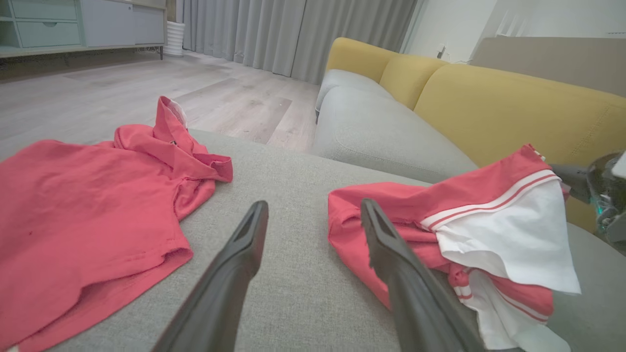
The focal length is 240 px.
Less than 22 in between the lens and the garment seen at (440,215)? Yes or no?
yes
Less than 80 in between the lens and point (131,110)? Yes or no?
yes
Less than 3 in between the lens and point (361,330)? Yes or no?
no
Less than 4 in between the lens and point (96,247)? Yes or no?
no
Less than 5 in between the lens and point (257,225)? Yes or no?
yes
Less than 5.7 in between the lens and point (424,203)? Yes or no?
no
